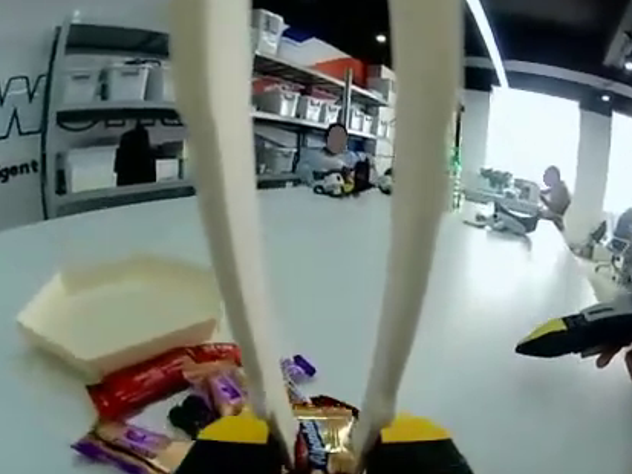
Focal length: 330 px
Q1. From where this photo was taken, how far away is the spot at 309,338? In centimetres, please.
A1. About 27.6 centimetres from the camera.

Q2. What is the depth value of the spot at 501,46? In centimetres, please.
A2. Estimated at 337.1 centimetres.

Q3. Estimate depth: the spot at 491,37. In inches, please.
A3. 107.3 inches, roughly.

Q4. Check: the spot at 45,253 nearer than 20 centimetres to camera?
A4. nope

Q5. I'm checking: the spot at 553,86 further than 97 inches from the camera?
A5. yep

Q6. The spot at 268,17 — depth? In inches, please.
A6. The camera is 89.4 inches from the spot at 268,17.

